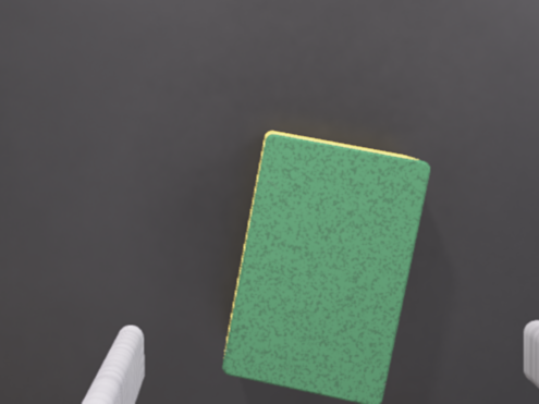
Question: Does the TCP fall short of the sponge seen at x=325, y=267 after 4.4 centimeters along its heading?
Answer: yes

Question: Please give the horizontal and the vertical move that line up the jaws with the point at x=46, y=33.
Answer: 12 centimeters left, 11 centimeters up

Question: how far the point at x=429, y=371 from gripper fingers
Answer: 12 centimeters

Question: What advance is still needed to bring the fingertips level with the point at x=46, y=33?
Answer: 10 centimeters

